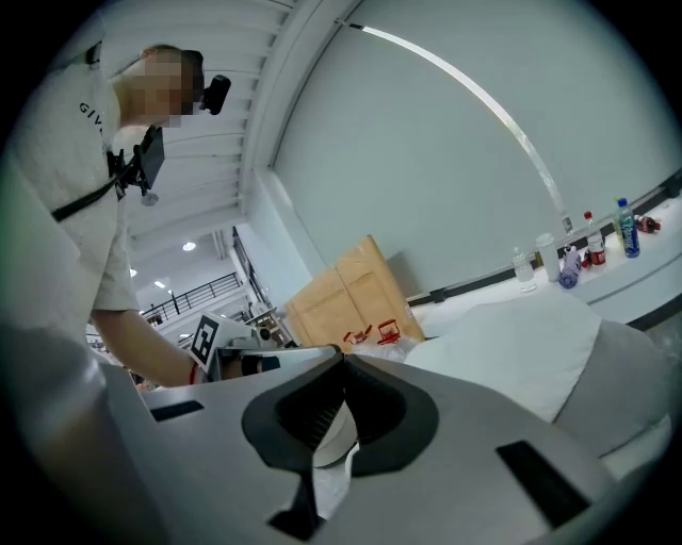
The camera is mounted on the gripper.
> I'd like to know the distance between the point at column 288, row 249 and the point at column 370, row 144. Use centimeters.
147 centimeters
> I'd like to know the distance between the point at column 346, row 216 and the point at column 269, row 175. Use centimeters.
154 centimeters
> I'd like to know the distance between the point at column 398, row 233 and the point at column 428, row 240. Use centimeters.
23 centimeters
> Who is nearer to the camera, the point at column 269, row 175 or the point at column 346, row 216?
the point at column 346, row 216
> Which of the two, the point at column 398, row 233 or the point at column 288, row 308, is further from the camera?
the point at column 288, row 308
